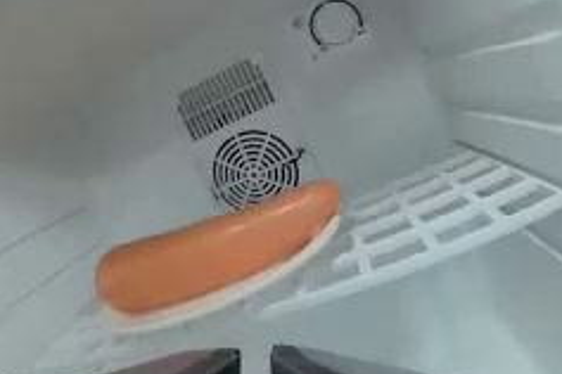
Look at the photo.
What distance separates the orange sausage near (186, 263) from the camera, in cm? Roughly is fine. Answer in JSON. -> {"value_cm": 21}
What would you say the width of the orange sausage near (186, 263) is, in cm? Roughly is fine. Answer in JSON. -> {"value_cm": 4}
